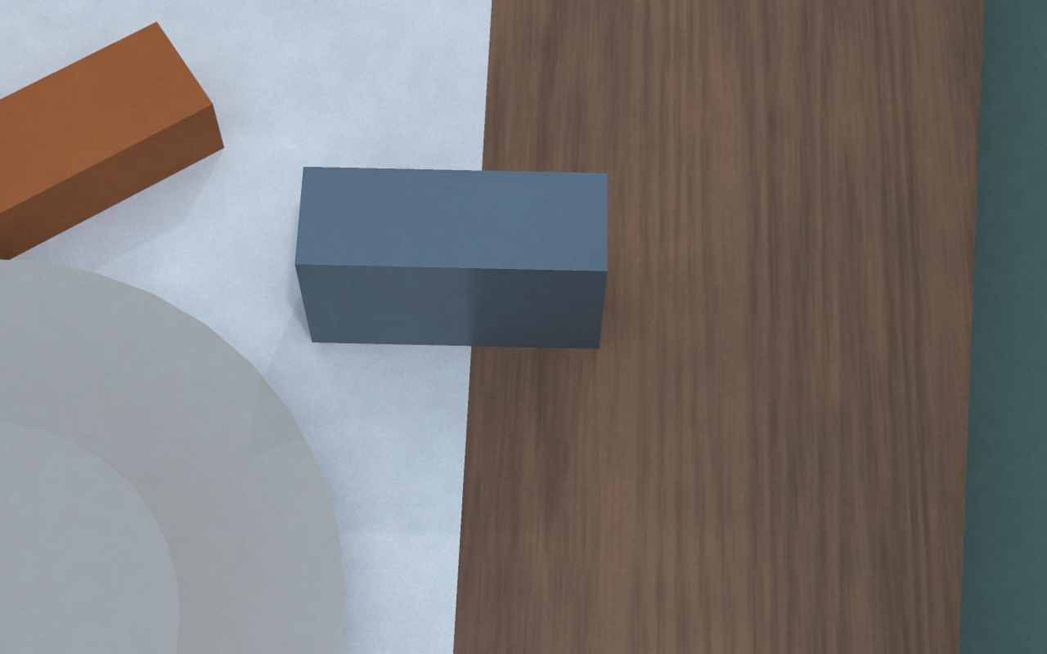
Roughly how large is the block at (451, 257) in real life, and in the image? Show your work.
Real size ≈ 8.7 cm
Endpoints: (295, 254), (607, 261)
Size in pixels = √((607 - 295)² + (261 - 254)²) = 312 px
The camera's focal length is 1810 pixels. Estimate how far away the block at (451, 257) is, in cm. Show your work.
Distance from the camera = focal length · real size / size in pixels = 1810 · 8.7 / 312 = 50.5 cm
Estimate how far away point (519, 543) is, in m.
0.52
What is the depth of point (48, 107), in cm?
55.6
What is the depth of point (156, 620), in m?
0.51
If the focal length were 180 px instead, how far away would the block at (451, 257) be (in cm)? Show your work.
Distance from the camera = focal length · real size / size in pixels = 180 · 8.7 / 312 = 5.0 cm
